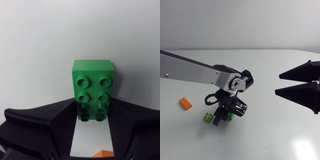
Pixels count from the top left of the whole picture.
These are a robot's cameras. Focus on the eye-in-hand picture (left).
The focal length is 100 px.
how wide the dark green brick at x=92, y=78 is?
A. 1.3 inches
B. 6.5 inches
C. 3.8 inches
D. 2.2 inches
A. 1.3 inches
What depth would a depth sensor at the camera report for the dark green brick at x=92, y=78?
A. 2.0 inches
B. 4.7 inches
C. 3.0 inches
D. 7.4 inches
C. 3.0 inches
